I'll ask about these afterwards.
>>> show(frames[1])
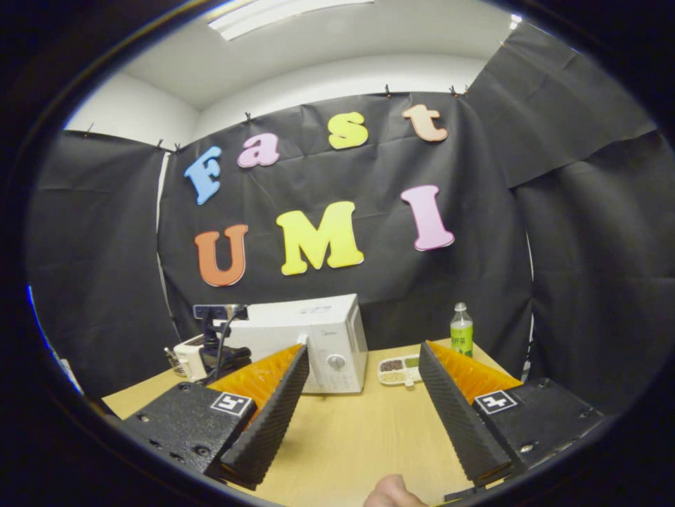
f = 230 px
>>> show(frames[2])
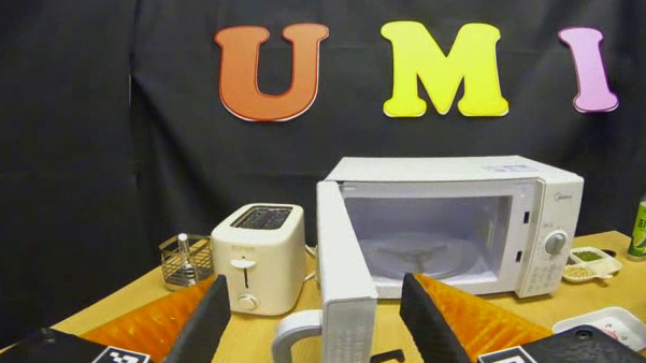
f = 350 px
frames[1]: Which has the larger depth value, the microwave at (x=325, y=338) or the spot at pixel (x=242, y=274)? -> spot at pixel (x=242, y=274)
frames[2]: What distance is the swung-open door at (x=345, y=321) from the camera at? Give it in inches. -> 6.5
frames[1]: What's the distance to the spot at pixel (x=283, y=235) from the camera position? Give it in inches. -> 37.6
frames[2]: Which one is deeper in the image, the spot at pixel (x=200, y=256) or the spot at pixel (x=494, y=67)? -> spot at pixel (x=494, y=67)
